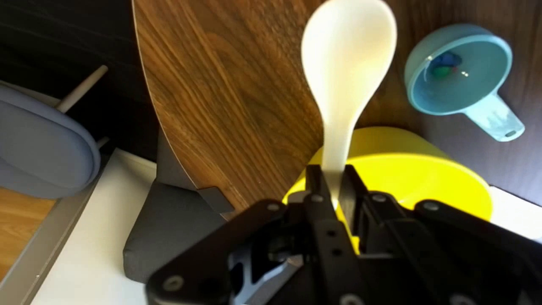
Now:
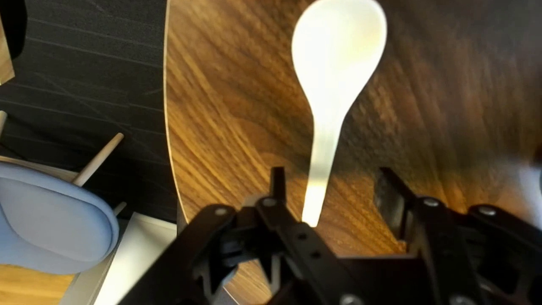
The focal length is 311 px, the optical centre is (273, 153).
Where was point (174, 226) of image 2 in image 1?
[154, 165]
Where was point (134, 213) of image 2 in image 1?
[116, 149]
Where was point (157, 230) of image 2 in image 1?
[137, 167]
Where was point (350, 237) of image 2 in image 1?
[280, 123]
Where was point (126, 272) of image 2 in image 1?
[106, 203]
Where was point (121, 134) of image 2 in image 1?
[105, 67]
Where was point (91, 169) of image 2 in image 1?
[74, 98]
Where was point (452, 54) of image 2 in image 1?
out of view
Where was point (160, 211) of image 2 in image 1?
[141, 149]
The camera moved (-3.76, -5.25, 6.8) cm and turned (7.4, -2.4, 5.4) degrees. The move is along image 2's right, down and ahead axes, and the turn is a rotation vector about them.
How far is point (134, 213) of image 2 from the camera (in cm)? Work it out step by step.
Same point in image 1: (116, 149)
Lens distortion: small
Without the rotation = (116, 149) rotated by (-7.4, 2.4, -5.4) degrees = (133, 203)
Disparity in y = 203 - 213 = -10 px
Pixels from centre = 203 - 153 = 50 px
Depth = (focal length × move down - pixels from centre × move ahead) / disparity = (311 × (-5.25) - 50 × 6.8) / (-10) = (-1632.75 - 340) / (-10) = -1972.75 / (-10) = 197.3 cm
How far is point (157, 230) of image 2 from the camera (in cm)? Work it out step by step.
Same point in image 1: (137, 167)
Lens distortion: small
Without the rotation = (137, 167) rotated by (-7.4, 2.4, -5.4) degrees = (154, 219)
Disparity in y = 219 - 230 = -11 px
Pixels from centre = 219 - 153 = 66 px
Depth = (focal length × move down - pixels from centre × move ahead) / disparity = (311 × (-5.25) - 66 × 6.8) / (-11) = (-1632.75 - 448.8) / (-11) = -2081.55 / (-11) = 189.2 cm
